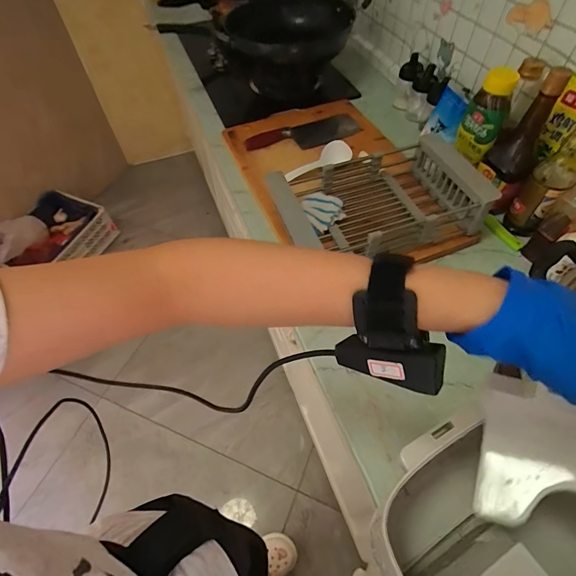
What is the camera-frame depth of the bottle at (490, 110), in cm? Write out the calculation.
Edge pixels: (511, 68), (464, 157)
Physical size across the line of sight: about 18.7 cm
Apparent size = sqrt((511 - 464)^2 + (157 - 68)^2) = 101 px
Focal length: about 360 px
Distance = focal length * physical size / apparent size = 360 * 18.7 / 101 = 66.7 cm
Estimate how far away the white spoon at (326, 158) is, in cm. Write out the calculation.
Edge pixels: (284, 175), (352, 151)
Physical size across the line of sight: about 15.6 cm
Apparent size = sqrt((352 - 284)^2 + (175 - 151)^2) = 72 px
Distance = focal length * physical size / apparent size = 360 * 15.6 / 72 = 78.0 cm
